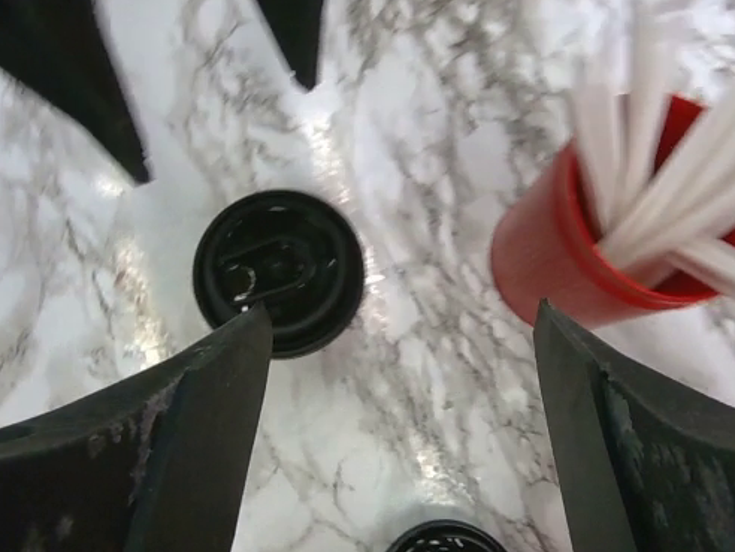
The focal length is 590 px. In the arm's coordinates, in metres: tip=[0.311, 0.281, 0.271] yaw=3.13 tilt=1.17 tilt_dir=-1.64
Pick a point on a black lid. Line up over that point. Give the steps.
Black lid: pixel (280, 250)
Going straight down, the gripper lands at: (364, 385)
Gap right in the image ≈ -0.048 m
Gap up in the image ≈ 0.059 m
Image right, in the arm's axes = (cos(yaw), sin(yaw)) = (cos(3.13), sin(3.13)) = (-1.000, 0.012)
Image up, in the arm's axes = (-sin(yaw), cos(yaw)) = (-0.012, -1.000)
Move = gap right · image right + gap up · image up = -0.048 · (-1.000, 0.012) + 0.059 · (-0.012, -1.000) = (0.047, -0.060) m
New position = tip + move = (0.311, 0.281) + (0.047, -0.060) = (0.358, 0.221) m
Length of the move = √(0.047² + (-0.060)²) = 0.076 m
Lined up to begin with (within 0.02 m)? 0.076 ≥ 0.02, so no
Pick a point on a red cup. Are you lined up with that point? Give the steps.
Red cup: pixel (546, 258)
Going straight down, the gripper lands at: (364, 385)
Gap right in the image ≈ 0.091 m
Gap up in the image ≈ 0.060 m
Image right, in the arm's axes = (cos(yaw), sin(yaw)) = (cos(3.13), sin(3.13)) = (-1.000, 0.012)
Image up, in the arm's axes = (-sin(yaw), cos(yaw)) = (-0.012, -1.000)
Move = gap right · image right + gap up · image up = 0.091 · (-1.000, 0.012) + 0.060 · (-0.012, -1.000) = (-0.092, -0.059) m
New position = tip + move = (0.311, 0.281) + (-0.092, -0.059) = (0.219, 0.222) m
Length of the move = √((-0.092)² + (-0.059)²) = 0.109 m
Lined up (within 0.02 m)? 0.109 ≥ 0.02, so no
